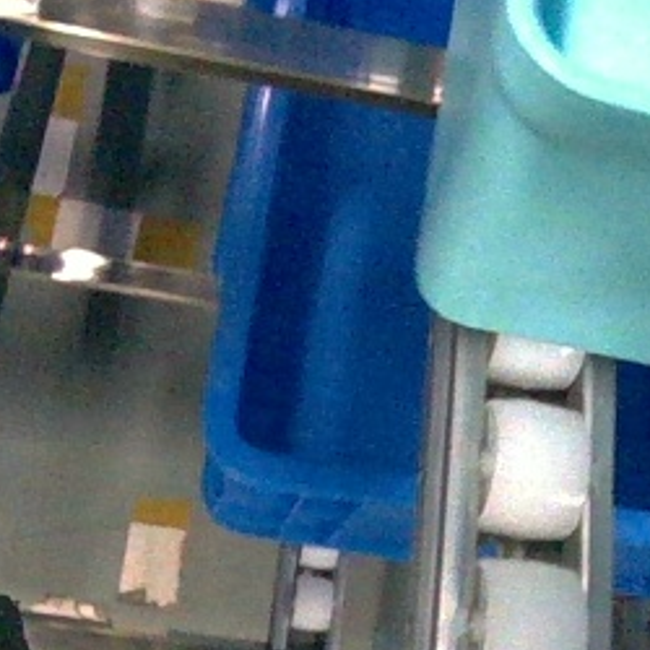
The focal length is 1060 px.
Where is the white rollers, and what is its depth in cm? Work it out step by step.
Pixel: (523, 633)
Edge pixels: (471, 632), (583, 636)
Apparent size = √((583 - 471)² + (636 - 632)²) = 112 px
Actual size ≈ 2.4 cm
Distance = focal length × actual size / apparent size = 1060 × 2.4 / 112 = 22.7 cm
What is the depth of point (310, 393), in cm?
57.8
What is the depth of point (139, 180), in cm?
85.8
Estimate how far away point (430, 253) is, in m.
0.217
